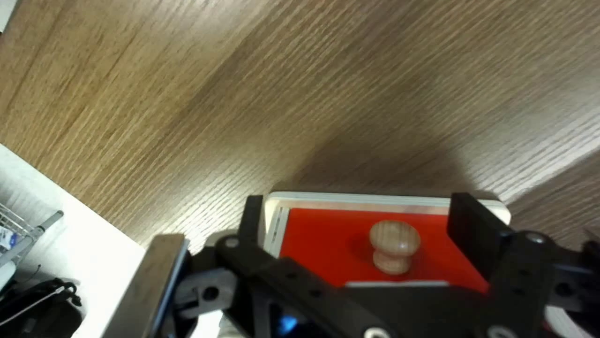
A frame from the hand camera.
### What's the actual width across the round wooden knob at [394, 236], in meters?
0.020 m

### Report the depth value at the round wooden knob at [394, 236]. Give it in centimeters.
Close to 15.6 cm.

